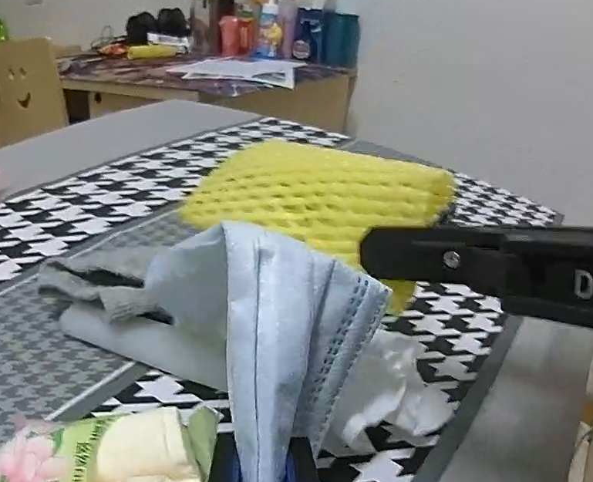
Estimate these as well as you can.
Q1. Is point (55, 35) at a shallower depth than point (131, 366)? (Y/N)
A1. N

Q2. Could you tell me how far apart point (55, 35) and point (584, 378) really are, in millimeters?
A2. 2278 millimeters

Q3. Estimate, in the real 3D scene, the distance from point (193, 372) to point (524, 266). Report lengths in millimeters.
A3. 140 millimeters

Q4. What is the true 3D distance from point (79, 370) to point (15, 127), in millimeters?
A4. 1204 millimeters

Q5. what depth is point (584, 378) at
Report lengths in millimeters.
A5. 217 millimeters

